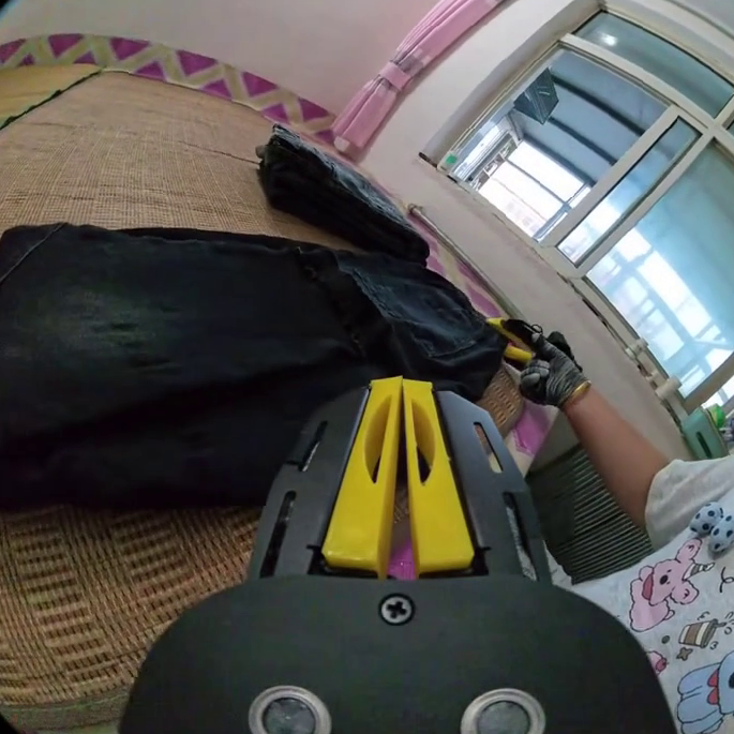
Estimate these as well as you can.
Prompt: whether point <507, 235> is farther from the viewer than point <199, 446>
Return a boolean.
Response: True

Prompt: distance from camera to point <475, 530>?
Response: From the viewpoint of this photo, point <475, 530> is 62 mm away.

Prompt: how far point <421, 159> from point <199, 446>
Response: Point <421, 159> and point <199, 446> sit about 1832 mm from each other.

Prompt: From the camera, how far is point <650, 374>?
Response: In this image, the depth of point <650, 374> is roughly 851 mm.

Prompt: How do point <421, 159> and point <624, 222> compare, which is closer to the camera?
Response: Of point <421, 159> and point <624, 222>, the one in front from the camera's view is point <624, 222>.

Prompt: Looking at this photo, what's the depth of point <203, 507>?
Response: In this image, the depth of point <203, 507> is roughly 142 mm.

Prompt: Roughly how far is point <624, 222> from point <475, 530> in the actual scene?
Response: The segment joining point <624, 222> and point <475, 530> has a length of 1566 mm.

